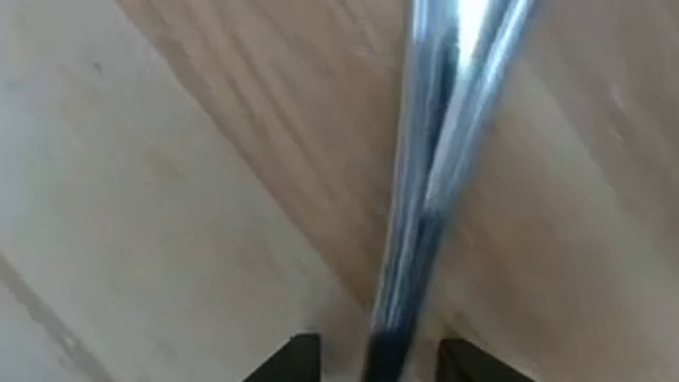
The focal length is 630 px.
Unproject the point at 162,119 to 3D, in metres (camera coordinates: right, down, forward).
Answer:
(-0.028, -0.011, 0.100)

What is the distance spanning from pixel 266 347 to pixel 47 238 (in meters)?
0.041

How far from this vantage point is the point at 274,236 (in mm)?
103

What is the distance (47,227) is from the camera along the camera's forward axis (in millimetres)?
104

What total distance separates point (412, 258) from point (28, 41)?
6.9 cm

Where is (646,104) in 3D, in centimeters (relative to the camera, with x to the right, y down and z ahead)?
(4.6, -1.3, 9.8)

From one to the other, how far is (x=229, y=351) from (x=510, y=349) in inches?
1.90

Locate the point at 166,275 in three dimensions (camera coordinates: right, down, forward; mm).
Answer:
(-29, 14, 105)

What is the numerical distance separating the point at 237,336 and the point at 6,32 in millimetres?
60

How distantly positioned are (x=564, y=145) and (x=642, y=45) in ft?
0.058

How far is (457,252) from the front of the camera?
0.103m

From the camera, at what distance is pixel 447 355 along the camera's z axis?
96mm

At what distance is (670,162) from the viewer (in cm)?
9.9

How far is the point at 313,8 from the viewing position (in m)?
0.097

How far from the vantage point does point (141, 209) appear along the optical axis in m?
0.103

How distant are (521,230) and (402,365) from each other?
3.0 centimetres

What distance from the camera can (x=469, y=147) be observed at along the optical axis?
0.326 feet

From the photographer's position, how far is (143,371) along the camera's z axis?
0.357ft
